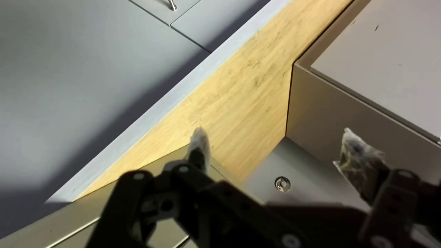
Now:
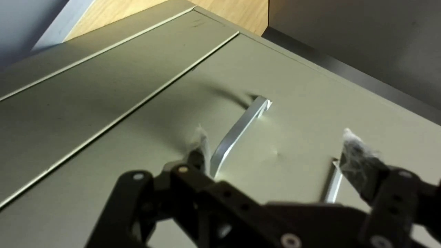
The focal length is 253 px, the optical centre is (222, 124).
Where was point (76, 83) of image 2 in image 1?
out of view
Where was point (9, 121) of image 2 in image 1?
out of view
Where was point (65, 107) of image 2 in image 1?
out of view
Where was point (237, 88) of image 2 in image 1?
out of view
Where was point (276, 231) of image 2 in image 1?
on the gripper
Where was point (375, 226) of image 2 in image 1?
on the gripper
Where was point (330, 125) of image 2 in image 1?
out of view
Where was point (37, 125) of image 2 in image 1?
out of view
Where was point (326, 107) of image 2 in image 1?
out of view
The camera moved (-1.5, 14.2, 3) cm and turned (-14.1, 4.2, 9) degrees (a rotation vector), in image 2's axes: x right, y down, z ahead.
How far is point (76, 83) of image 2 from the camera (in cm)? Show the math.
In image 1: out of view, so can't triangulate
Estimated depth ~ 26.3 cm
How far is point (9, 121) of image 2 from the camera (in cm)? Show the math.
In image 1: out of view, so can't triangulate
Estimated depth ~ 22.1 cm
